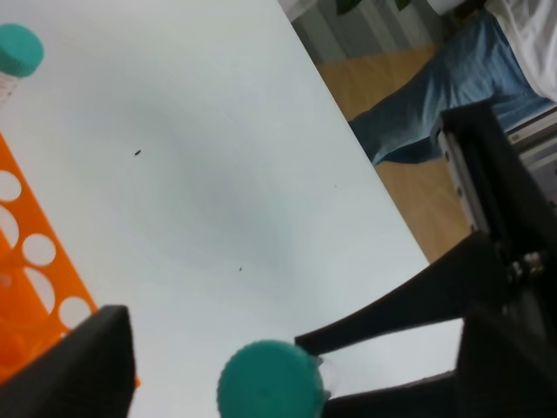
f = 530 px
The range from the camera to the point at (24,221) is 9.7in.
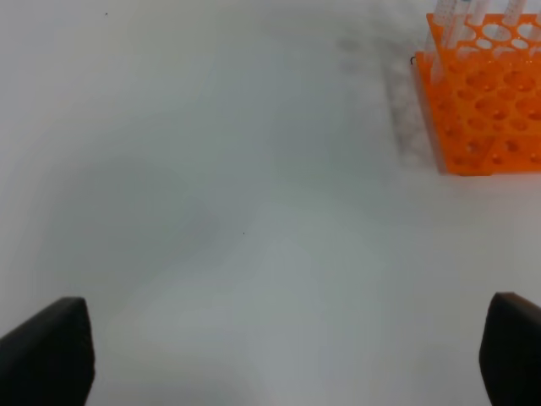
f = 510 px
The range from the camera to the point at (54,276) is 14.0in.
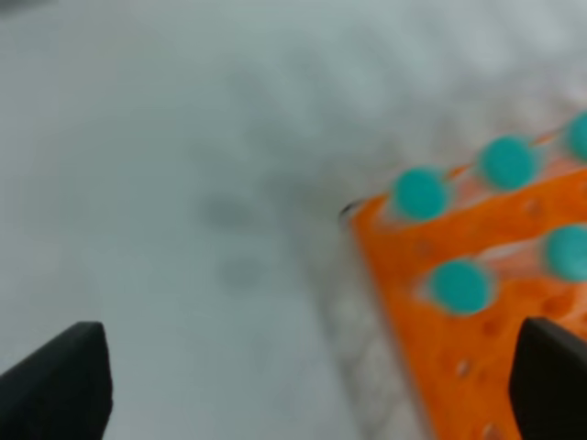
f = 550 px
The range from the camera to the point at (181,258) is 10.8in.
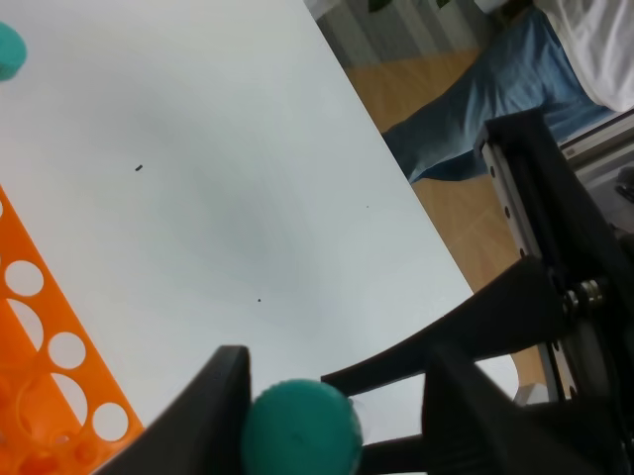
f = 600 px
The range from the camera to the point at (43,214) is 12.2in.
